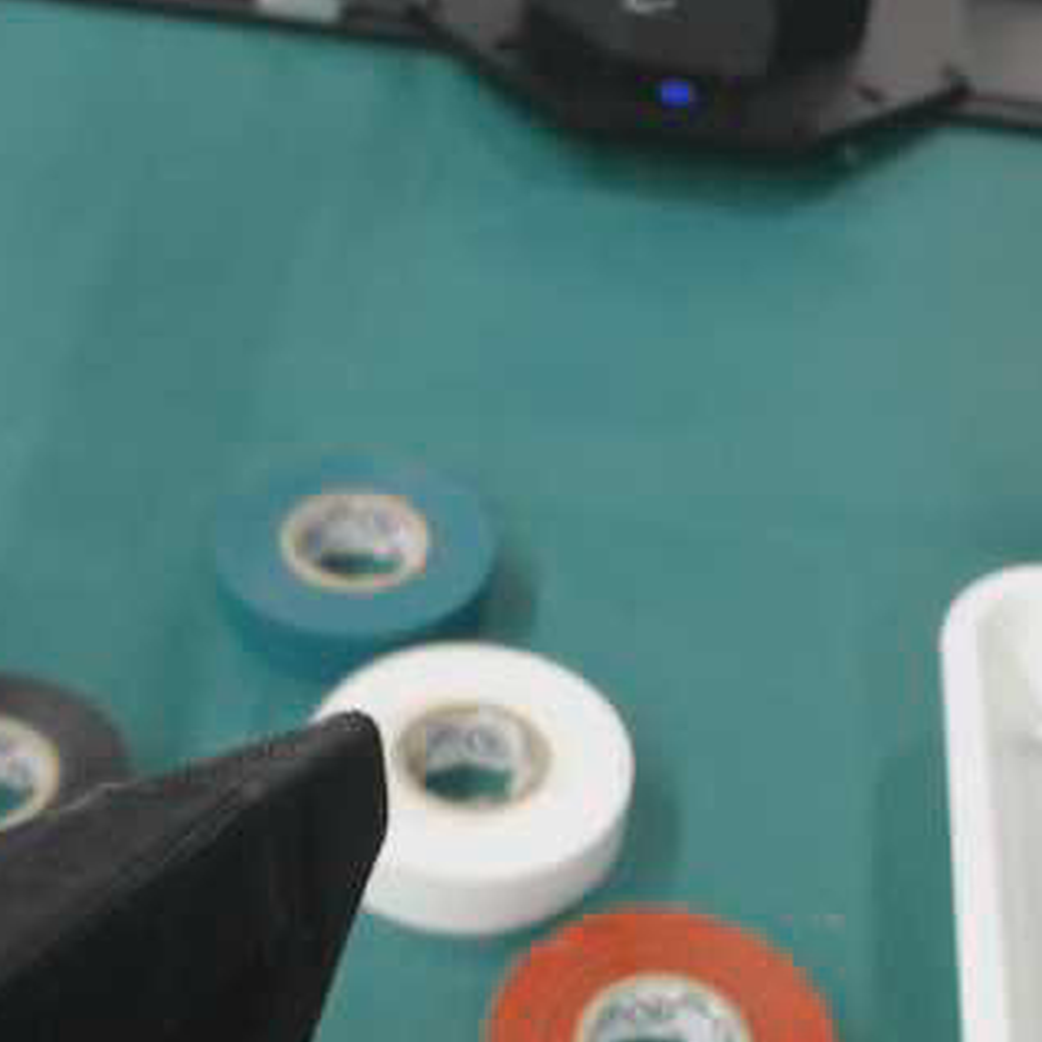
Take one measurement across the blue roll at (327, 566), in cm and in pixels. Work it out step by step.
True size ≈ 7.1 cm
Edges: (228, 600), (486, 514)
Size in the image = sqrt((486 - 228)^2 + (600 - 514)^2) = 272 px
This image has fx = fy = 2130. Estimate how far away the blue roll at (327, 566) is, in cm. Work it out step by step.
Distance = focal length * true size / size in the image = 2130 * 7.1 / 272 = 55.6 cm
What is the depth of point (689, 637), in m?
0.55
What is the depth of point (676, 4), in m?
0.70
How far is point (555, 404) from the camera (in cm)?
60.7
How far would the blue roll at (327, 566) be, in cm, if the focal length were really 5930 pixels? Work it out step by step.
Distance = focal length * true size / size in the image = 5930 * 7.1 / 272 = 154.8 cm
